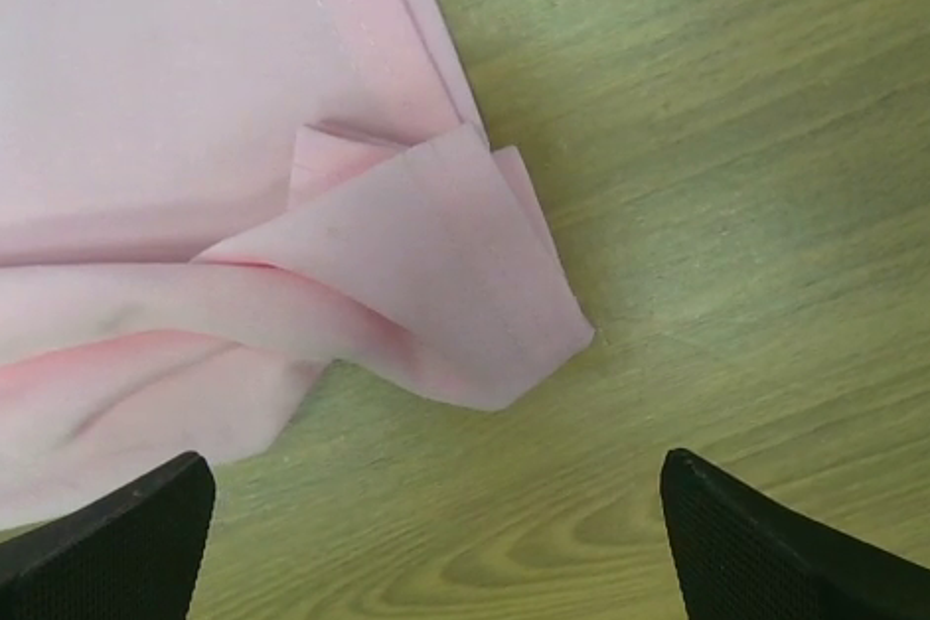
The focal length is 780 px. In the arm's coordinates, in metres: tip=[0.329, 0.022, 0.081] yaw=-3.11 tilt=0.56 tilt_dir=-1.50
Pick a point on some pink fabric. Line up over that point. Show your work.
Pink fabric: at (162, 164)
Where the gripper would land: (446, 373)
Offset right in the image ≈ -0.070 m
Offset up in the image ≈ 0.055 m
Image right, in the arm's axes = (cos(yaw), sin(yaw)) = (cos(-3.11), sin(-3.11)) = (-1.000, -0.032)
Image up, in the arm's axes = (-sin(yaw), cos(yaw)) = (0.032, -1.000)
Move = offset right × image right + offset up × image up = -0.070 × (-1.000, -0.032) + 0.055 × (0.032, -1.000) = (0.072, -0.053) m
Goal = tip + move = (0.329, 0.022) + (0.072, -0.053) = (0.401, -0.031) m
Distance to move = √(0.072² + (-0.053)²) = 0.089 m
Lined up to begin with (within 0.02 m)? 0.089 ≥ 0.02, so no
